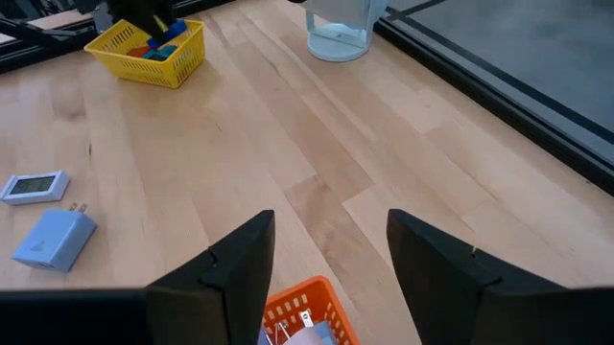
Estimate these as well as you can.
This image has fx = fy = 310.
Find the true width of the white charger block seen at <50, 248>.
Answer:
5.3 centimetres
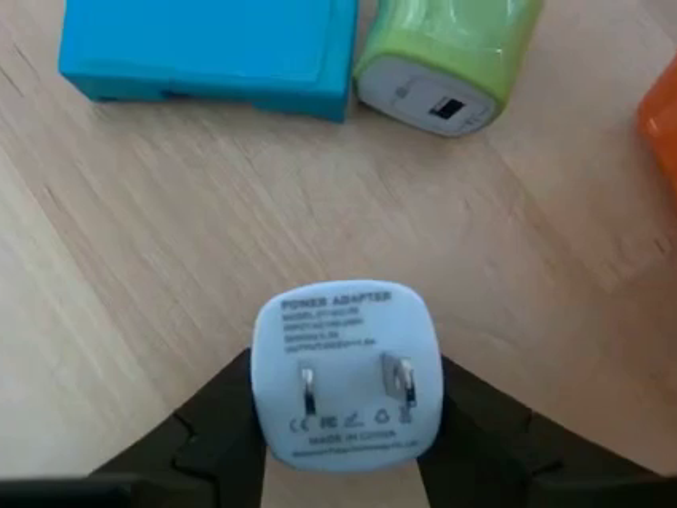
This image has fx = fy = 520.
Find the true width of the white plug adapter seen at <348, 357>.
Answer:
2.9 centimetres
